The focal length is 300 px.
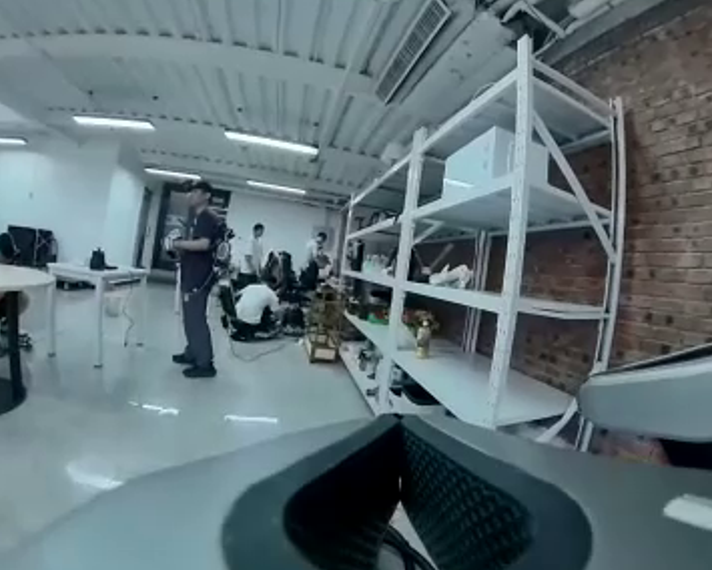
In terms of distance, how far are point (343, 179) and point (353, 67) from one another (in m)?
2.928

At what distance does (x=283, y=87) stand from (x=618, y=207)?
130.42 inches

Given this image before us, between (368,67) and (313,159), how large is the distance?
1925mm

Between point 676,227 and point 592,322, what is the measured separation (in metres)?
0.557

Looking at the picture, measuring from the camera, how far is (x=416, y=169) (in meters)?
1.737

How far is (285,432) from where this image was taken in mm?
1769

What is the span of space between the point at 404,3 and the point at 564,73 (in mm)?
1190

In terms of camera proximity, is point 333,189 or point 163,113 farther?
point 333,189

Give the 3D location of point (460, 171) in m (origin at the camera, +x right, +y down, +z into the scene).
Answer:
(0.477, -0.529, 1.291)

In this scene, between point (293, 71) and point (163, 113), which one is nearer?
point (293, 71)

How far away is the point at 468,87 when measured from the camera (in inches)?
76.20

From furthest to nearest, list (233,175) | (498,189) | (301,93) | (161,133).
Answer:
(233,175), (161,133), (301,93), (498,189)

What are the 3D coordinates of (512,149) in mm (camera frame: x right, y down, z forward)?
(617, -546, 1042)

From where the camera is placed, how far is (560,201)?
96.7cm

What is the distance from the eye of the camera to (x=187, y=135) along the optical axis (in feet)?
14.080

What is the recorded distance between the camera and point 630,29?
832 millimetres

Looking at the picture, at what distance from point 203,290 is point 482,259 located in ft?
7.097

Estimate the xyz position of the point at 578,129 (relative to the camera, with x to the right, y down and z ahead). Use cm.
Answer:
(102.3, -73.0, 108.2)

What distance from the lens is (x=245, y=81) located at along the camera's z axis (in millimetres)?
2857

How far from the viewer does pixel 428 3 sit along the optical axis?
4.427 feet

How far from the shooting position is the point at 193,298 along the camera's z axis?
236.9 cm

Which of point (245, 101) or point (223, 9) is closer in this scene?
point (223, 9)

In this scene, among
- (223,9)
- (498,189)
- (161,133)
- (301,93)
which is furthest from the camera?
(161,133)
